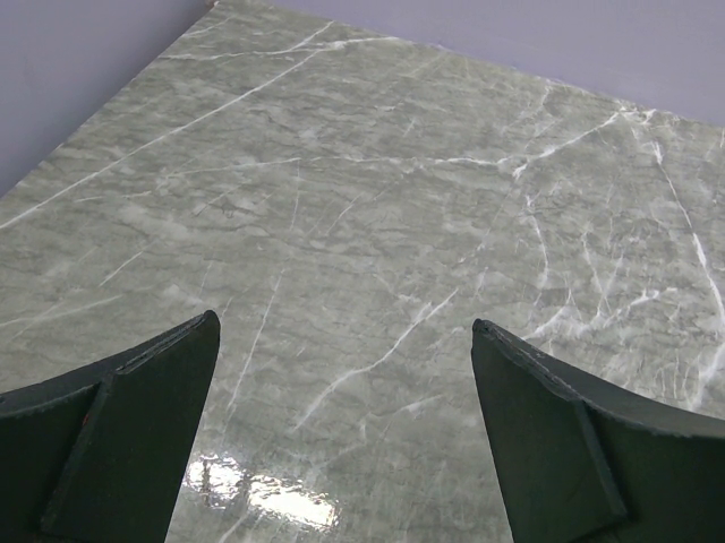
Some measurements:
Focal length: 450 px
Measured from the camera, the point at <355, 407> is 22.9 centimeters away.
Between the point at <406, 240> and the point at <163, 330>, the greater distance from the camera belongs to the point at <406, 240>.
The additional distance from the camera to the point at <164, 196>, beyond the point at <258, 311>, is 4.0 centimeters.
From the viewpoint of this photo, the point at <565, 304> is 28.2 centimeters away.
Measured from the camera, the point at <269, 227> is 28.9 centimeters away.
